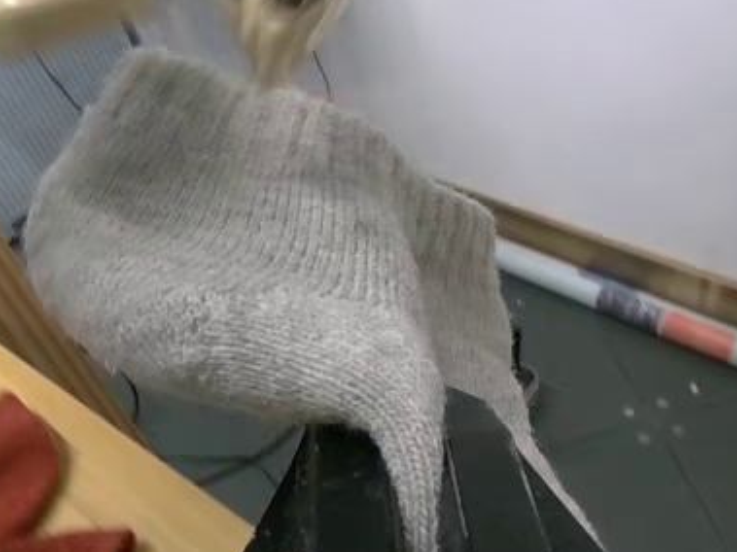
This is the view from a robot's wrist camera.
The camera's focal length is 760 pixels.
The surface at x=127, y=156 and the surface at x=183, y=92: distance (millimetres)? 15 mm.
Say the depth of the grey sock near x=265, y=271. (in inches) 3.7 in.
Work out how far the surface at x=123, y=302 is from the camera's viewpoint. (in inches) 3.6 in.
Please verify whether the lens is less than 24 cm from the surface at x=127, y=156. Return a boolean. True
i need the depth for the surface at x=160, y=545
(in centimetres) 25.7 cm.
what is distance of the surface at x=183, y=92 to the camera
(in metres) 0.120 m.
